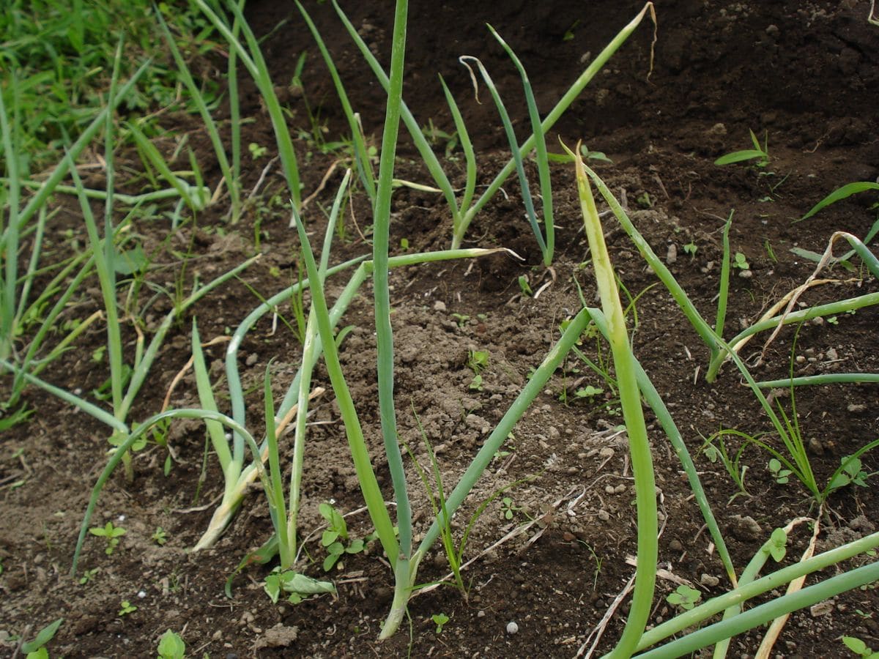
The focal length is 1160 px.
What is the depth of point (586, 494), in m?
0.881
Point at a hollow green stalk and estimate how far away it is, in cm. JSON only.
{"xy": [304, 395], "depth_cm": 89.1}
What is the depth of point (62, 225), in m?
1.318
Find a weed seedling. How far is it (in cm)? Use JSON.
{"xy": [338, 537], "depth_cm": 88.3}
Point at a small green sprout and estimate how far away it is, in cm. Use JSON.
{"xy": [294, 586], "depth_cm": 85.3}
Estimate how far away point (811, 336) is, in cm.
95.5
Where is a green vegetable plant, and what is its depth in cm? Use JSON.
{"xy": [540, 152], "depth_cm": 98.5}
